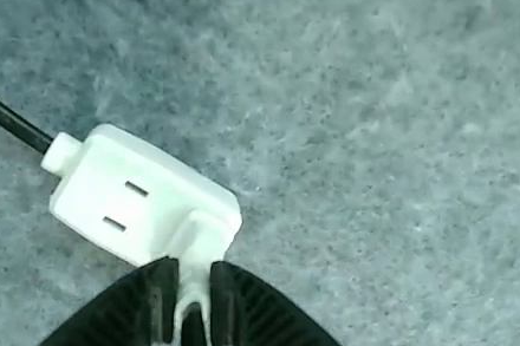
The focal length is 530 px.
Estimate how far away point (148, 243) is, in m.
0.124
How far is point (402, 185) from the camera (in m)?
0.131
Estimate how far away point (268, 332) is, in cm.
10.1
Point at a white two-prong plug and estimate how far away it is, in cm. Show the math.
Position in the image: (129, 196)
Opposite edges: (65, 133), (209, 265)
Size in the image = √((209 - 65)² + (265 - 133)²) = 195 px
True size ≈ 4.5 cm
Depth = focal length · true size / size in the image = 530 · 4.5 / 195 = 12.2 cm
